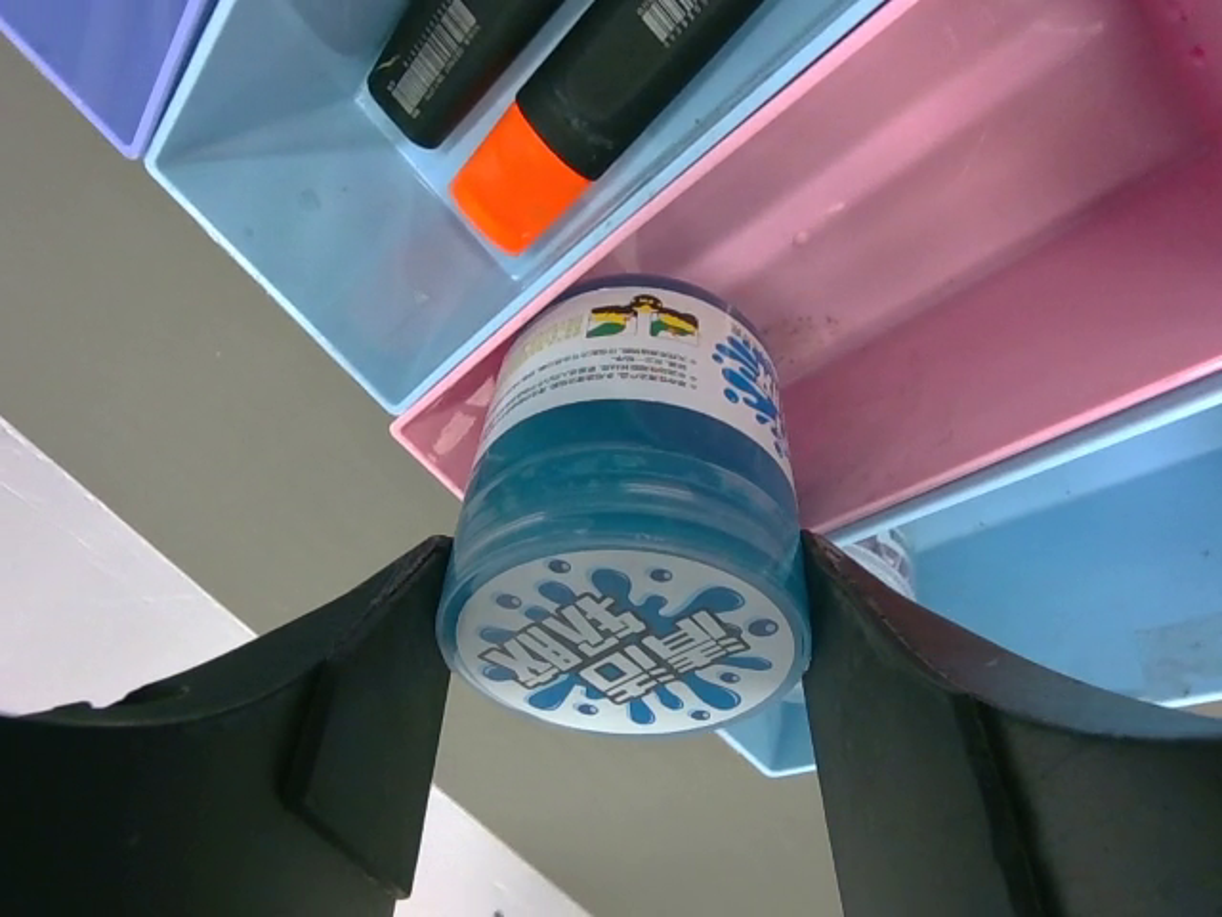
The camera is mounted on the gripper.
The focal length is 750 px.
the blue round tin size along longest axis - 9 cm
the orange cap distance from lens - 19 cm
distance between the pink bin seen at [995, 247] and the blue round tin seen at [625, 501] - 12 cm
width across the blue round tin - 6 cm
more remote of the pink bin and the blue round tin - the pink bin
